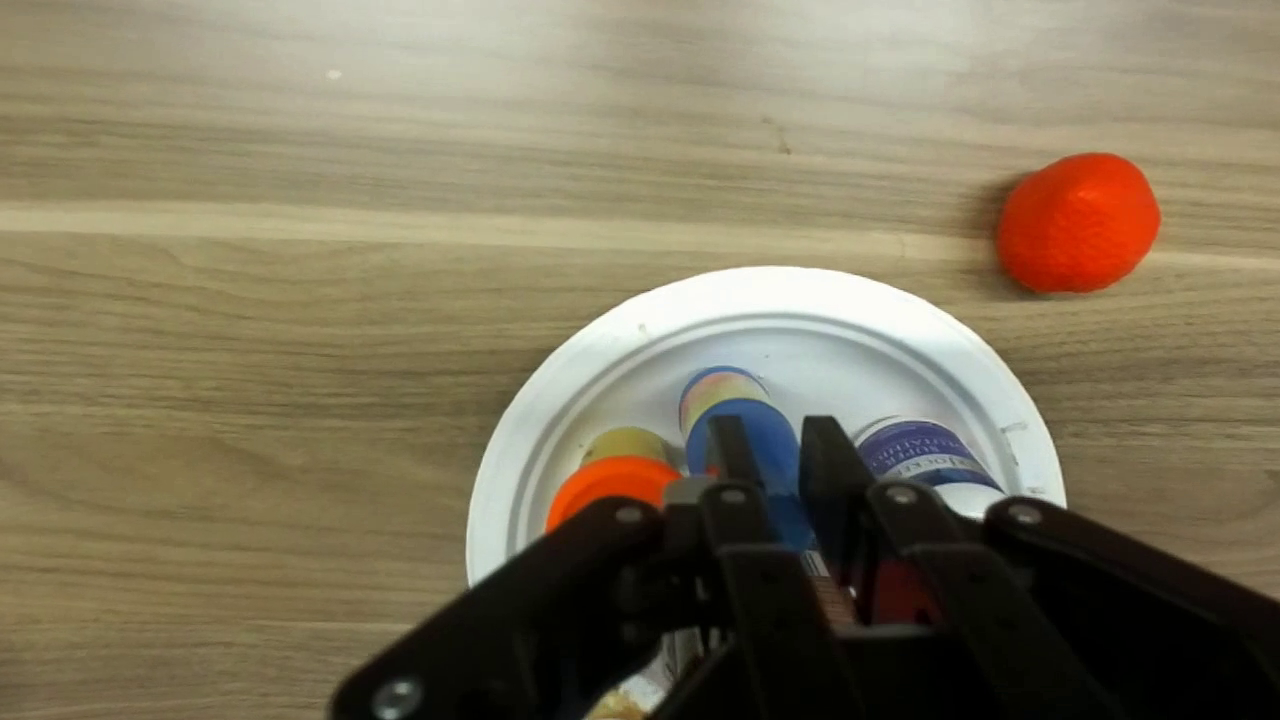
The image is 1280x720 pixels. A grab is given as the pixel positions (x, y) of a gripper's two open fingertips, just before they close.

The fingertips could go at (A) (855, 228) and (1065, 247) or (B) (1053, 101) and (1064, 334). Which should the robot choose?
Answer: B

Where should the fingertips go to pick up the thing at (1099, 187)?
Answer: [[1037, 322], [1079, 120]]

